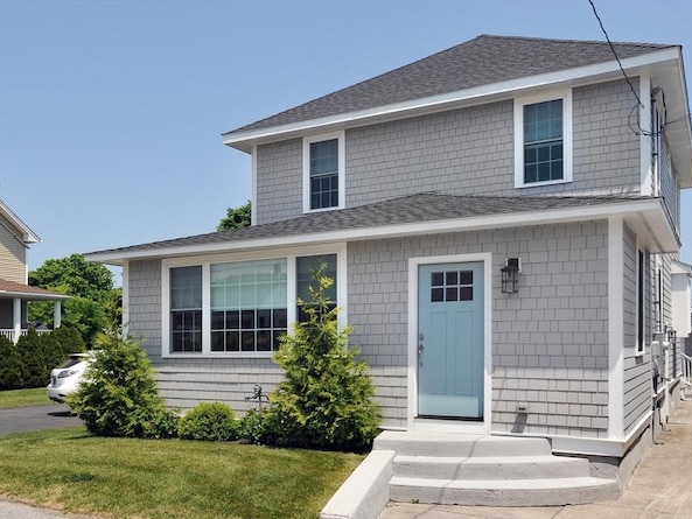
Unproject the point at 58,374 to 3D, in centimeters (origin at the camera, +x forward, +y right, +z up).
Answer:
(1610, -650, -262)

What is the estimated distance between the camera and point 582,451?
7637 mm

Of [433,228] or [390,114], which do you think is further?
[390,114]

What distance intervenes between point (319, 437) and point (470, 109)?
5404 mm

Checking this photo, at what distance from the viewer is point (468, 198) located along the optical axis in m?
9.67

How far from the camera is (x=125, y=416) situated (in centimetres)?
1021

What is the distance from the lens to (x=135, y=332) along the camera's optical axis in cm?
1121

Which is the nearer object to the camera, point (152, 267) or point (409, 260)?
point (409, 260)

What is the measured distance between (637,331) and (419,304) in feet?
9.45

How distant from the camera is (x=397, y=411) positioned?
29.1 feet

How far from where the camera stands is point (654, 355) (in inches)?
427

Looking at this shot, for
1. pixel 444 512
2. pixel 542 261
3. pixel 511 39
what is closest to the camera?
pixel 444 512

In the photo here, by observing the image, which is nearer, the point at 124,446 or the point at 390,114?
the point at 124,446

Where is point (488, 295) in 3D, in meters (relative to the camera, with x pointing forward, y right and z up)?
(8.40, 1.69, -0.43)

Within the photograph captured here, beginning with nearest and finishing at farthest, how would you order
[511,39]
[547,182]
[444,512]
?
1. [444,512]
2. [547,182]
3. [511,39]

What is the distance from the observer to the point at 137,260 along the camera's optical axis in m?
11.2

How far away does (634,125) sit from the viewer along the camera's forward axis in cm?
944

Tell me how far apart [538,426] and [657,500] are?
1.41 m

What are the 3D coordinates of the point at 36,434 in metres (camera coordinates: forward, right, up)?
(11.40, -4.96, -2.81)

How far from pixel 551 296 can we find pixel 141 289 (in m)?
6.41

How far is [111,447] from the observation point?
8915 millimetres

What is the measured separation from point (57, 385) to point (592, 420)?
12458 mm

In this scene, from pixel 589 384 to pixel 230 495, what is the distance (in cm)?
398
